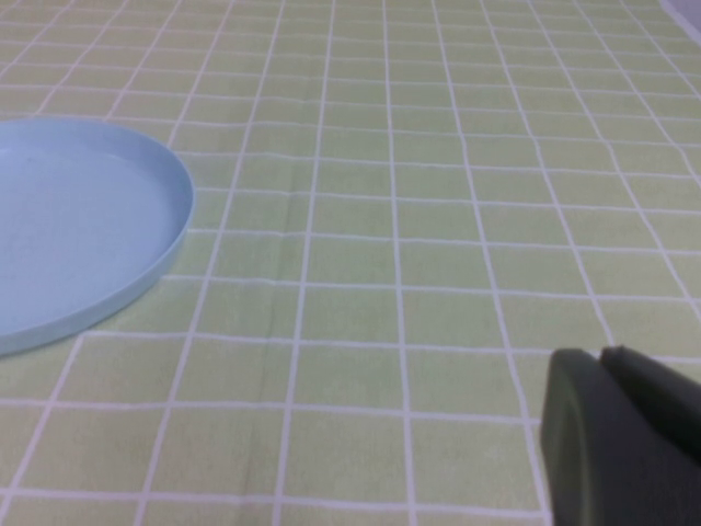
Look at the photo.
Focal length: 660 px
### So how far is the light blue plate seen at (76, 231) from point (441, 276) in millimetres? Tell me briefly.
203mm

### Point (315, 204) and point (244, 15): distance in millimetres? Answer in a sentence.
My estimate is 337mm.

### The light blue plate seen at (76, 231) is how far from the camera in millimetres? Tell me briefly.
Roughly 370mm.

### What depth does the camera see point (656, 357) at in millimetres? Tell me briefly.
317mm from the camera.

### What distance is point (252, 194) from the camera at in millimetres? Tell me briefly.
Roughly 407mm from the viewpoint.

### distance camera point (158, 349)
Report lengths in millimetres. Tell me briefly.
306mm or so.

